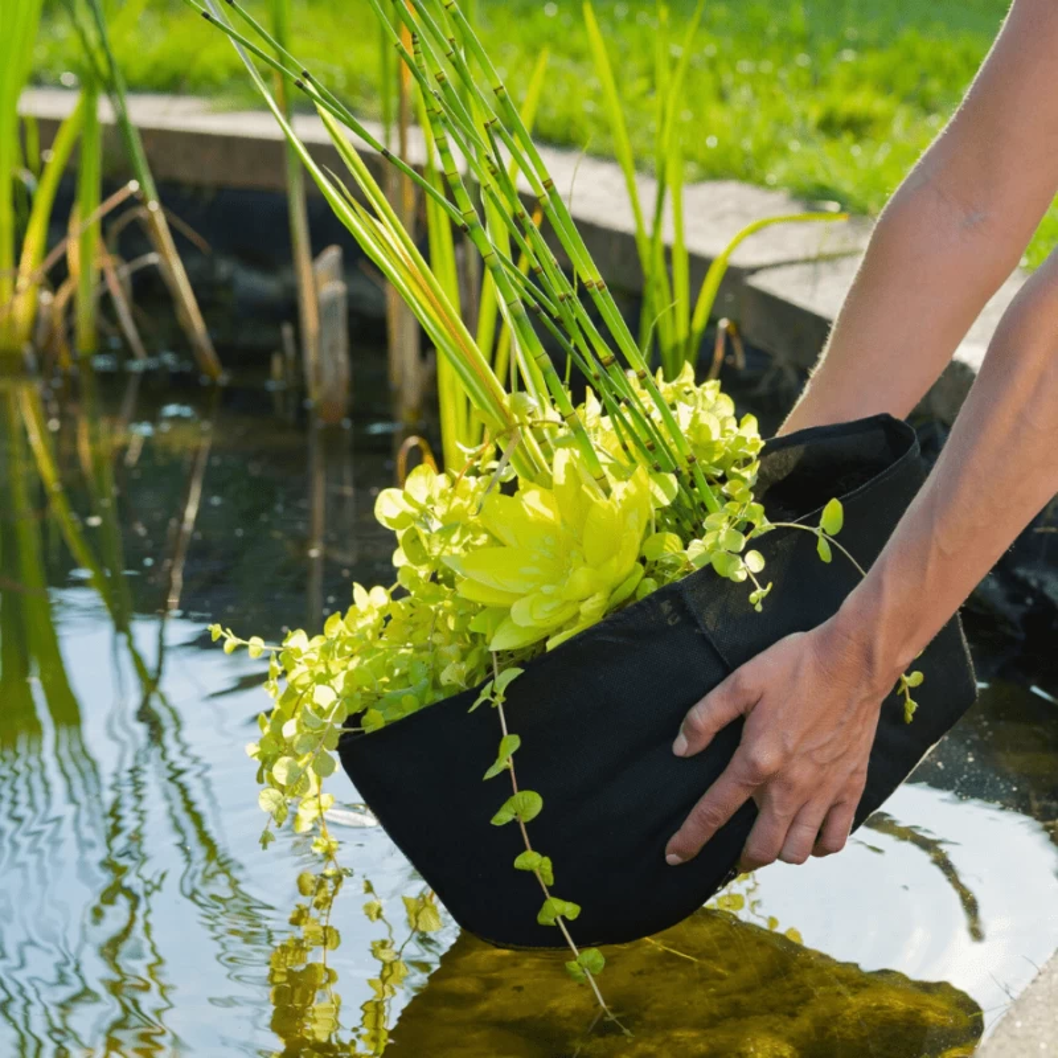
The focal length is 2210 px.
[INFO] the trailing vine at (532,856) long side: 22.0 cm.
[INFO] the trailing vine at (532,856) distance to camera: 122.6 cm.
